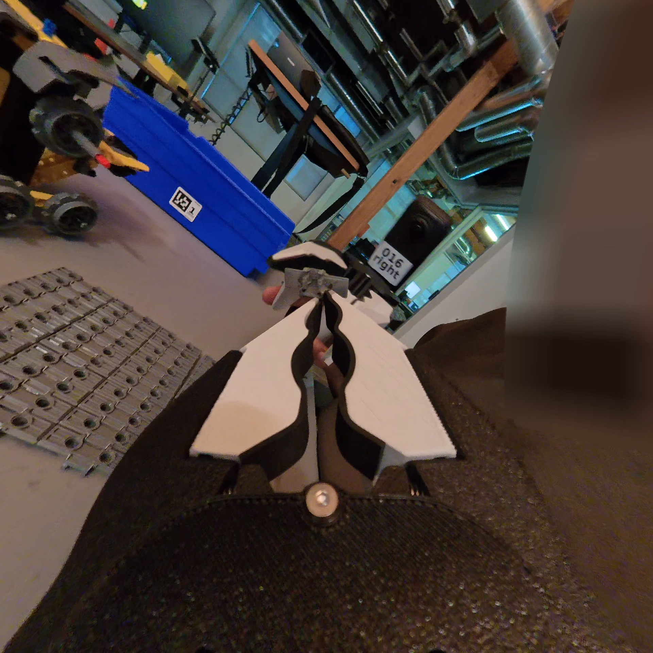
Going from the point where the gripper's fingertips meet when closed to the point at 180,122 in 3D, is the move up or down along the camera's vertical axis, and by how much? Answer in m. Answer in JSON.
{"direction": "up", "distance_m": 0.363}

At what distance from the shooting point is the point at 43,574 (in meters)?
0.103

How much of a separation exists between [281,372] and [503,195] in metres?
4.356

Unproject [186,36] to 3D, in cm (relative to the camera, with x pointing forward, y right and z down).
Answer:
(395.6, -202.1, -418.7)

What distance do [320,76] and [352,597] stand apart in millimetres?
6739

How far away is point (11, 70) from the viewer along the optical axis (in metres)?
0.169

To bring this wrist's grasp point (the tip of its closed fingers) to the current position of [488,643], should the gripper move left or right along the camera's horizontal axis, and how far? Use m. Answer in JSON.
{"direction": "right", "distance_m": 0.022}

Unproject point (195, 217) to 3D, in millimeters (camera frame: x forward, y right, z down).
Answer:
(419, -200, -166)

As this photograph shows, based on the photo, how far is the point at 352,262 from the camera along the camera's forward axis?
259mm

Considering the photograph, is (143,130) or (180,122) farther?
(180,122)

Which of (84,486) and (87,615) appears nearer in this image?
(87,615)

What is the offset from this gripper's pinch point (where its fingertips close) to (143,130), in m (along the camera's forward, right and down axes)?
(0.217, -0.247, -0.250)

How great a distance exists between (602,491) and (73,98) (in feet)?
1.416

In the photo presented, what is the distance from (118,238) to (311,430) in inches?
11.23

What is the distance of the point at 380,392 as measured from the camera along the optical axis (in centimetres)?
8.0

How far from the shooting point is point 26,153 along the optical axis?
0.639 feet

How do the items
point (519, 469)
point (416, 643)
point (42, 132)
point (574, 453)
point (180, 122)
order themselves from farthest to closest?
1. point (180, 122)
2. point (574, 453)
3. point (42, 132)
4. point (519, 469)
5. point (416, 643)

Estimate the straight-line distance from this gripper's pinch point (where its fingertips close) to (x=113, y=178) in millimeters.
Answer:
414

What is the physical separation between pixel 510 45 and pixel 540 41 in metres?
0.454

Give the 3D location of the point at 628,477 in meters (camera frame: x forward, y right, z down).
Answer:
(0.174, 0.192, 0.096)

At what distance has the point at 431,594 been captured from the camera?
0.135ft

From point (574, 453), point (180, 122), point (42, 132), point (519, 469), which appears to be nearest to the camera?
point (519, 469)

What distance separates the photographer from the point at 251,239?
1.407 ft

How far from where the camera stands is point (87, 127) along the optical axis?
0.188m

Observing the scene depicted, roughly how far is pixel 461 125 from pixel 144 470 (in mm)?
3771

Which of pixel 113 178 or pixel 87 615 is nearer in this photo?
pixel 87 615

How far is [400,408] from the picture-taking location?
2.96 inches
